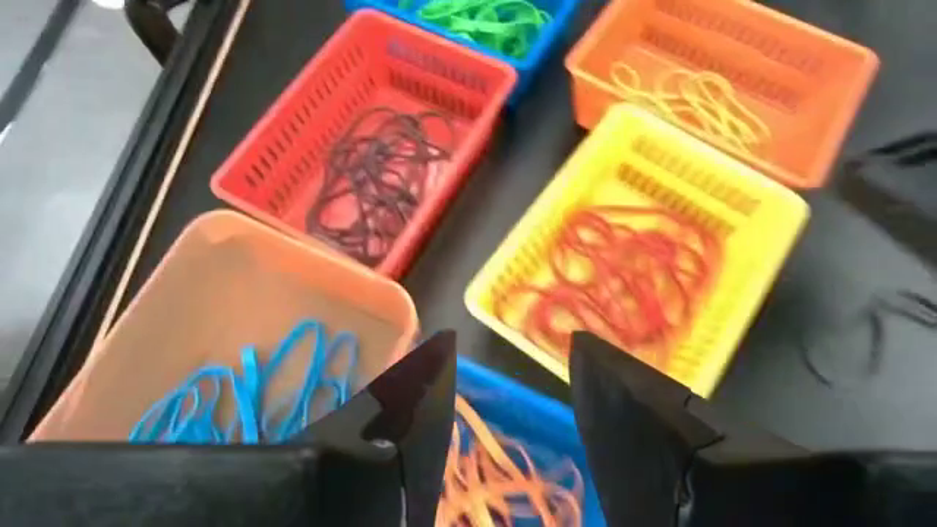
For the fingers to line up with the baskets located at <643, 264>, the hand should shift 93 millimetres right.
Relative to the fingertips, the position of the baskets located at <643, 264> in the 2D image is higher.
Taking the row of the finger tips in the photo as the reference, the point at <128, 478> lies below it.
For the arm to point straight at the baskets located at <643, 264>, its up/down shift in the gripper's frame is 41 millimetres down.
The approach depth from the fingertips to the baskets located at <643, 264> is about 175 millimetres.
